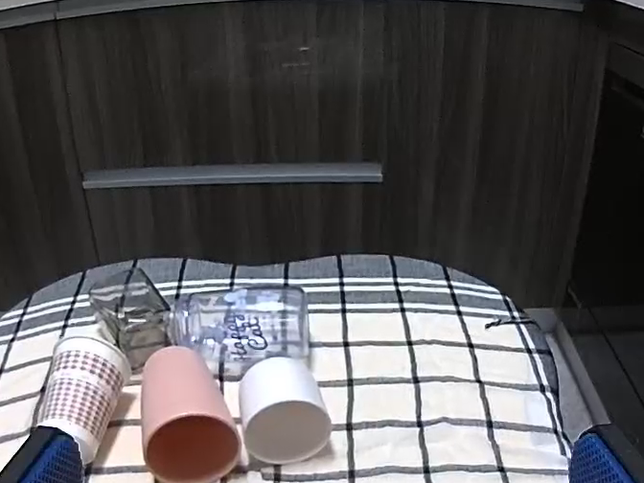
Which statement about distance from the camera is true: the white cup at pixel x=284, y=409 is nearer or the drawer handle is nearer?
Answer:
the white cup is nearer
In a swap of the drawer handle and the patterned paper cup at pixel x=84, y=392, is the drawer handle's trip across the image toward the right or left?
Answer:
left
If the gripper traveled in a straight line from the camera to each object, which trip would be longer, the drawer handle or the patterned paper cup at pixel x=84, y=392?
Answer:
the drawer handle
In an unmirrored copy of the camera image, which side of the patterned paper cup at pixel x=84, y=392 would the drawer handle appear on: left or right?
Answer:
right
Calling sorted(objects, key=lambda o: o.y) on pixel coordinates with y pointing down, which is first, the white cup at pixel x=284, y=409 or the drawer handle?
Answer:
the drawer handle
